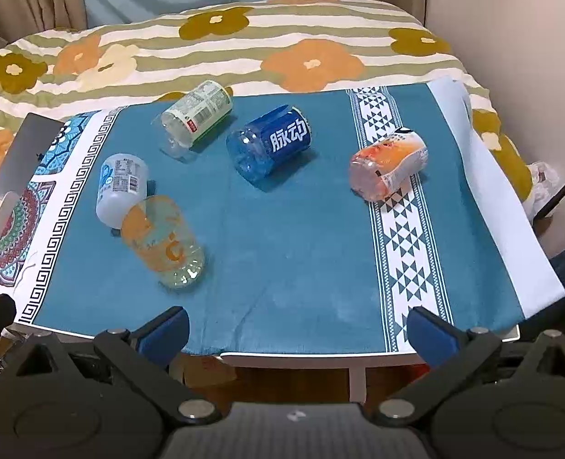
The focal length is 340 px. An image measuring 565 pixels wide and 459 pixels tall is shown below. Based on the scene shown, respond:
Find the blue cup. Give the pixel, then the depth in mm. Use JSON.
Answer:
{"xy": [271, 144], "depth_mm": 371}

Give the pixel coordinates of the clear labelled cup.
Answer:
(196, 115)

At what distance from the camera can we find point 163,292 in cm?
33.9

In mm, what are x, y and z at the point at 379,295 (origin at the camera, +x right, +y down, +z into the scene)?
(95, 65, 322)

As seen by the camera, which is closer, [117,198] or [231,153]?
[117,198]

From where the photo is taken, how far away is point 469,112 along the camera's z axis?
393 mm

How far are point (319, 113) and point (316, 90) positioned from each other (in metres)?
0.39

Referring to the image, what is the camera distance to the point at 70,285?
0.35 meters

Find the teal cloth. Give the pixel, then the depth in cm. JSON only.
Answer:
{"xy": [291, 241], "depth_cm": 36.3}

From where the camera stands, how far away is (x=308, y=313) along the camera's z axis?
1.042 feet

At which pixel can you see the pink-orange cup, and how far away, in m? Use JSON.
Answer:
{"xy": [389, 163], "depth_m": 0.343}

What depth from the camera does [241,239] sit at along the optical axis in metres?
0.37

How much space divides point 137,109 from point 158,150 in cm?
13.6

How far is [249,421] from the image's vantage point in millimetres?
53

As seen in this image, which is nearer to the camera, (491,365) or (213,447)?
(213,447)

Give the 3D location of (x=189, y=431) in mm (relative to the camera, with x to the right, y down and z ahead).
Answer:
(-16, 35, 50)

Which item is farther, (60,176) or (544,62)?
(544,62)

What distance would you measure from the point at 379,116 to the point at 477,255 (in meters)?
0.25

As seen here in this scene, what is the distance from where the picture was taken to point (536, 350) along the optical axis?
0.214 ft

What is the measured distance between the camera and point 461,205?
368 millimetres

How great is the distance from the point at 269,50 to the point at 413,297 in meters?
0.88
